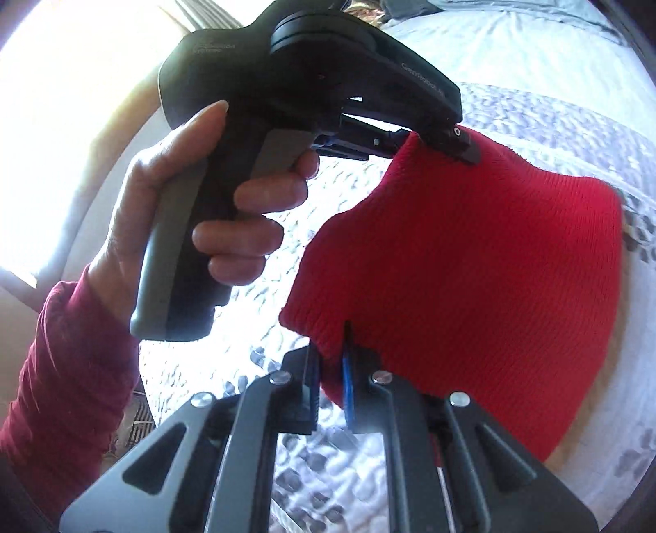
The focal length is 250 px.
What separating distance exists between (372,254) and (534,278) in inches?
3.88

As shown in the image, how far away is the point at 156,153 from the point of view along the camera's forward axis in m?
0.079

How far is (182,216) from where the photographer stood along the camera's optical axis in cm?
9.0

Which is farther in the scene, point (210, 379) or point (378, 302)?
point (210, 379)

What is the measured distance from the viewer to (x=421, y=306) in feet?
0.372

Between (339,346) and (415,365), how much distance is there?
38 mm

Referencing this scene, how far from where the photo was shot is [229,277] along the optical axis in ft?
0.336

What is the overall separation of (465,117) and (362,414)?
36.5 cm

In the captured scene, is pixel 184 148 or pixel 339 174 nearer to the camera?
pixel 184 148

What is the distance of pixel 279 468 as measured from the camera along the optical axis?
0.167 metres

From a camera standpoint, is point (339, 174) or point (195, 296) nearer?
point (195, 296)

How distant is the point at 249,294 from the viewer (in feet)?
0.946

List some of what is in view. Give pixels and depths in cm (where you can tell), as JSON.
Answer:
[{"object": "garment", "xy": [471, 267], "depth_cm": 11.5}, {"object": "bright window", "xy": [61, 102]}]

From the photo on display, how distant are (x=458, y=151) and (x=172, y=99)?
151 millimetres

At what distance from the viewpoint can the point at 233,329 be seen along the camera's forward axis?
10.65 inches

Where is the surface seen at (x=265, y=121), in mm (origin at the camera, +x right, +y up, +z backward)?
(-27, 64, -93)

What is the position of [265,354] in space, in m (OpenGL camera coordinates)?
(-0.064, -0.084, -0.237)

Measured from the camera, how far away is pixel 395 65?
0.071 m
